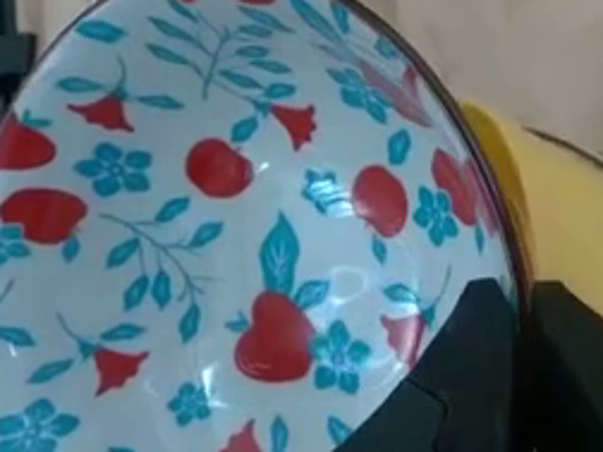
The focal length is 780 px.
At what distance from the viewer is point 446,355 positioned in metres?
0.080

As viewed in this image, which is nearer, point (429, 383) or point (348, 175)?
point (429, 383)

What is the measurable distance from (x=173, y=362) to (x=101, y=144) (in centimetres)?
5.0

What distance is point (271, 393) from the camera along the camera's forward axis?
17.5 cm

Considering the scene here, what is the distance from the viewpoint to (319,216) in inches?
6.43

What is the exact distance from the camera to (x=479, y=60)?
30.0 centimetres

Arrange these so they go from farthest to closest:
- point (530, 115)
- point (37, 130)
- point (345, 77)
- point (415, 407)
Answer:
point (530, 115), point (37, 130), point (345, 77), point (415, 407)

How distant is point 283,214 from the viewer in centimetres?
16.7

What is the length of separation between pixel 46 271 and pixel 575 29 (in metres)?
0.205

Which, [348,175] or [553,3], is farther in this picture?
[553,3]

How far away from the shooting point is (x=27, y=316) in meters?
0.172

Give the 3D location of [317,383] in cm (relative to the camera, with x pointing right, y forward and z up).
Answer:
(0.4, 17.1, -3.4)

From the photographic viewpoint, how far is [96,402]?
0.574 feet

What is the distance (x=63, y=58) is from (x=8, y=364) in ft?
0.208

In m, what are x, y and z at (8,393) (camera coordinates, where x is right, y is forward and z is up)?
(-0.057, 0.169, -0.033)

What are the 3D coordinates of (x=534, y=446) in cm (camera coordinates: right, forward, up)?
(2.8, 9.3, -2.7)

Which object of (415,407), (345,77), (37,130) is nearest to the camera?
(415,407)

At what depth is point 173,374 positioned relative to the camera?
0.587 feet

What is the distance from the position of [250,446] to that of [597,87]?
180 mm

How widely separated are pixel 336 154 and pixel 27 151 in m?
0.060

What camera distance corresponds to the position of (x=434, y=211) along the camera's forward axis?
0.142m

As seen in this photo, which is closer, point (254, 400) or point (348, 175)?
point (348, 175)

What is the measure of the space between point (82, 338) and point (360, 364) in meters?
0.059
